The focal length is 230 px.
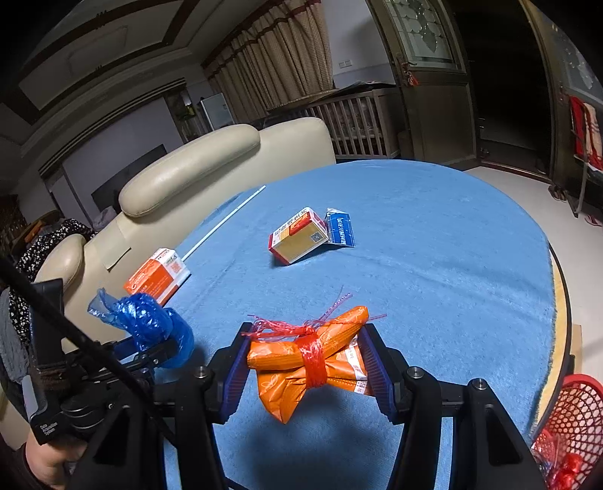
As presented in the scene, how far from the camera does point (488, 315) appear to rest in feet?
0.637

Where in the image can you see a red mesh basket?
(576, 418)

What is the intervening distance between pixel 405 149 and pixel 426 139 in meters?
0.255

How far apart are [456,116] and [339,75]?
1.500 m

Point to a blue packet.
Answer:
(340,228)

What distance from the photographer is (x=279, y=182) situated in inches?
28.76

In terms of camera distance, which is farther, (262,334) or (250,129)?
(250,129)

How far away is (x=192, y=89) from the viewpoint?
3206 mm

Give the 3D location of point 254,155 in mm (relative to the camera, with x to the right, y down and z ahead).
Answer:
(-178, -390, 741)

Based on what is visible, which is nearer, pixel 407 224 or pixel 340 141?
pixel 407 224

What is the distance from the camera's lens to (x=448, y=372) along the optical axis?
0.565 ft

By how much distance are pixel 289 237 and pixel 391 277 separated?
0.155 meters

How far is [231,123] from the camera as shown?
3759 millimetres

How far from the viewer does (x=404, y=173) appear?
0.521 meters

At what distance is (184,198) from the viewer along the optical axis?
0.626 metres

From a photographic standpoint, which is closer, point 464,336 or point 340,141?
point 464,336

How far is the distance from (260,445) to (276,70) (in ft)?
12.353

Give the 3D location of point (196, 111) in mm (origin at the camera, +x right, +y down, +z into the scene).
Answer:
(-2142, -3048, 3429)

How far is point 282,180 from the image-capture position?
74.3cm
